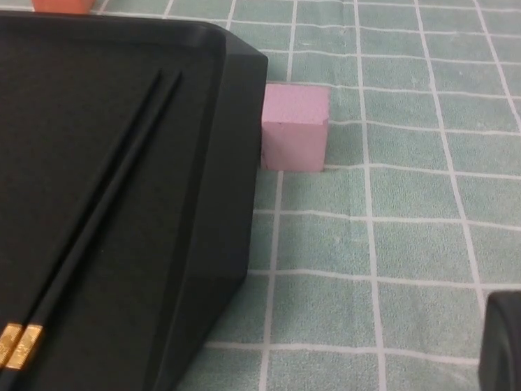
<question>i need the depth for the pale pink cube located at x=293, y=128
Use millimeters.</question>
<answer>roughly 332 mm</answer>
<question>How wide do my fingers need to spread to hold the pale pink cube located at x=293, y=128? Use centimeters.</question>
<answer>roughly 3.5 cm</answer>
